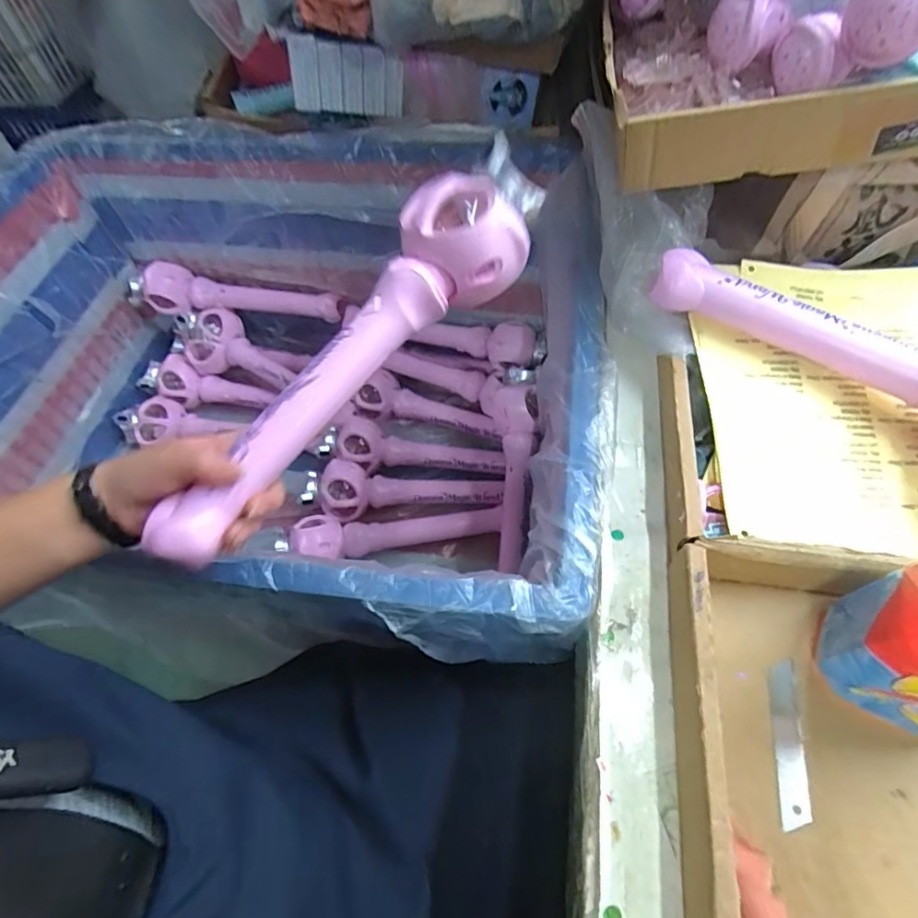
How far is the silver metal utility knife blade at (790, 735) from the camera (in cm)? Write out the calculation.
Edge pixels: (781, 661), (797, 830)
Real span ≈ 10.9 cm
Span in the image = sqrt((797 - 781)^2 + (830 - 661)^2) = 170 px
Focal length ≈ 540 px
Depth = focal length * real span / span in the image = 540 * 10.9 / 170 = 34.6 cm
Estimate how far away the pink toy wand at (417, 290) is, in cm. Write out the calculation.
Edge pixels: (145, 551), (521, 175)
Real span ≈ 37.1 cm
Span in the image = sqrt((521 - 145)^2 + (551 - 175)^2) = 532 px
Depth = focal length * real span / span in the image = 540 * 37.1 / 532 = 37.7 cm
